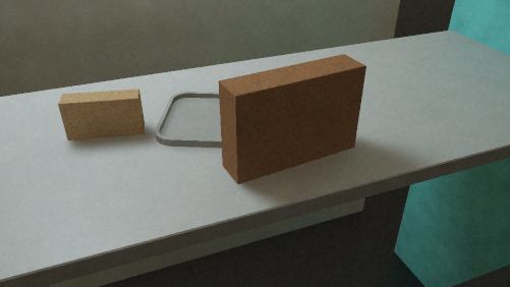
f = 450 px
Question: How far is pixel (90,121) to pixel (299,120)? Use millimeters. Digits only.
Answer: 349

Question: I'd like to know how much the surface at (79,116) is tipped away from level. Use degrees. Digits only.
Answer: 90

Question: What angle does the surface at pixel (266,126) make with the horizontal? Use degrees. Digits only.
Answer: 90

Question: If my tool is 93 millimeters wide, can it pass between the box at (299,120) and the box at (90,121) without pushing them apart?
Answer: Yes.

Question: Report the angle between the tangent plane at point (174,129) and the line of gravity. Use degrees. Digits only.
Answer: 90

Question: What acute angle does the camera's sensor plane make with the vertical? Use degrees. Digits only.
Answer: 33

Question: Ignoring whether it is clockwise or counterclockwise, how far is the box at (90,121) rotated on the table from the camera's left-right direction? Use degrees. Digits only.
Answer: 9

